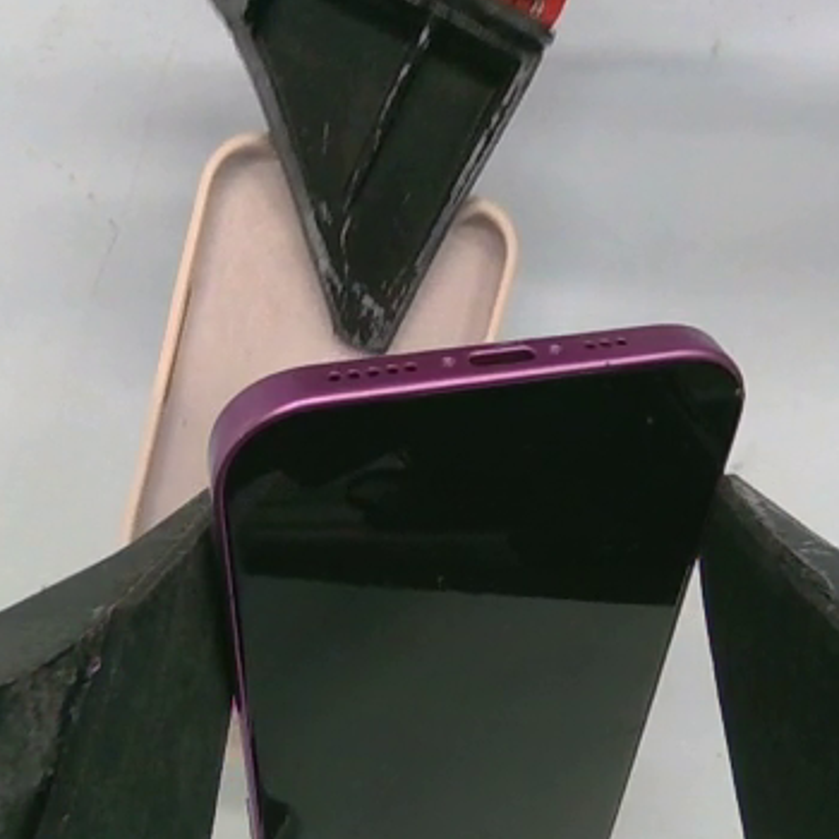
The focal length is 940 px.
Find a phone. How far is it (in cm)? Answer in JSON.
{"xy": [461, 530], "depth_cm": 12.4}
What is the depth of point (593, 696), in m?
0.152
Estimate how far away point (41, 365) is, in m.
0.364
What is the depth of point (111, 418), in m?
0.348
